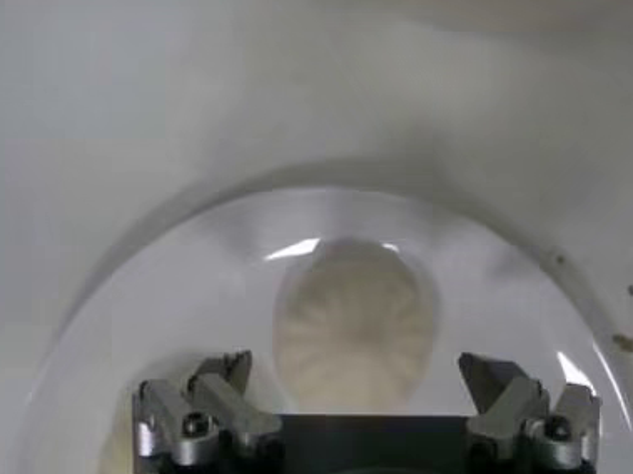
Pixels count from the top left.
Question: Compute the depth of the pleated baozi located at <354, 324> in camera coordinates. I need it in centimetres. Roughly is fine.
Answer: 29 centimetres

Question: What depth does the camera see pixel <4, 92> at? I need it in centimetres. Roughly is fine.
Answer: 31 centimetres

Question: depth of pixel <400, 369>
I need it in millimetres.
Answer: 292 millimetres

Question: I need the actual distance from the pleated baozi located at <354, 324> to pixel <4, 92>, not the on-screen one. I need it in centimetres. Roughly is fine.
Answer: 24 centimetres

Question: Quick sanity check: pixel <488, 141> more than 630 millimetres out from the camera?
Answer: No

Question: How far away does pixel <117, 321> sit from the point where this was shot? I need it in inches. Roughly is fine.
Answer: 11 inches

